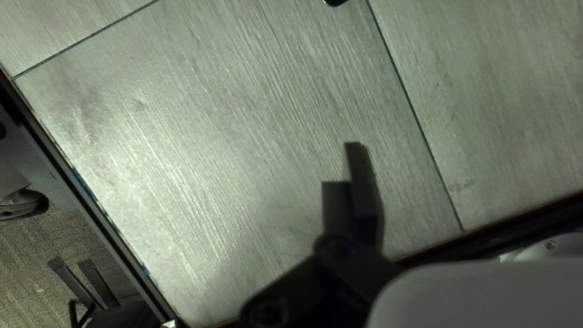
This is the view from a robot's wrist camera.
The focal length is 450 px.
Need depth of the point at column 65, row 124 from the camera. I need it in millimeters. 424
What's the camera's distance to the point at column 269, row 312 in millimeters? 98
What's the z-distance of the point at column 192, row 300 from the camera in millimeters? 491
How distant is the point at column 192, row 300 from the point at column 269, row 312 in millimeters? 421
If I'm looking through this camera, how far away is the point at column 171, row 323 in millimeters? 502
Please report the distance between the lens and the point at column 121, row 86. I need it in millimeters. 404
